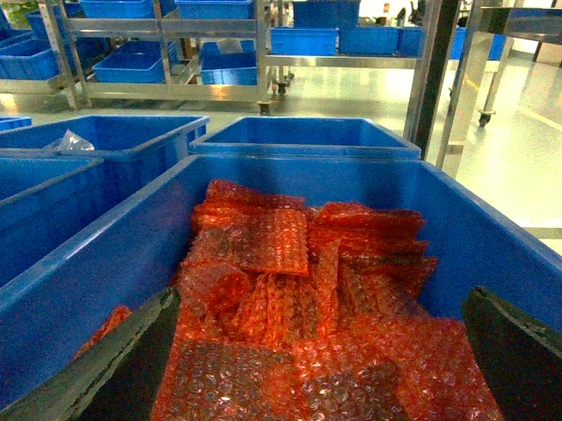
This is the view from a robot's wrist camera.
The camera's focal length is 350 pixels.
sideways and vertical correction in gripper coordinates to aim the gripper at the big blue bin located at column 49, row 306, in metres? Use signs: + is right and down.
(-0.155, 0.084)
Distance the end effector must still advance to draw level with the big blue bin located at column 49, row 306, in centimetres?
7.9
